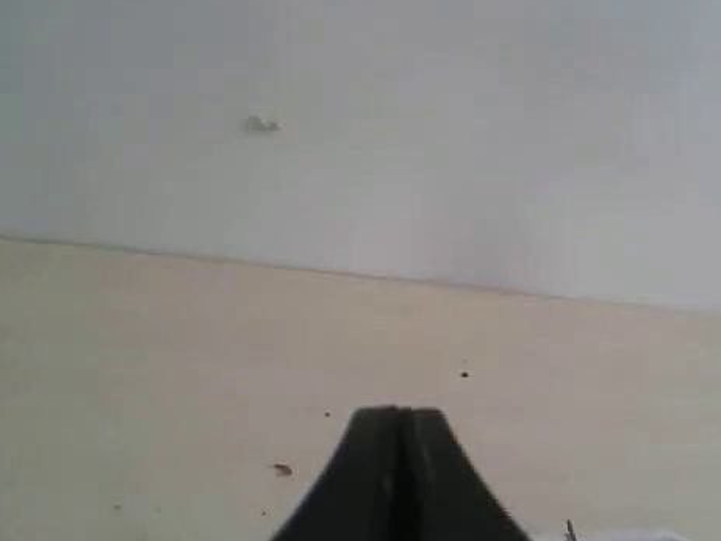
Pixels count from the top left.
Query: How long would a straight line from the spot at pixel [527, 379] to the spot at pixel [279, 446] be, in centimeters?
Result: 22.0
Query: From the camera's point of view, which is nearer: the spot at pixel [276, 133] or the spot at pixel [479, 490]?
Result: spot at pixel [479, 490]
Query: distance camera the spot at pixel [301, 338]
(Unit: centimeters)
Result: 57.7
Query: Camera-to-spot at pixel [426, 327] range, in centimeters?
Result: 62.7
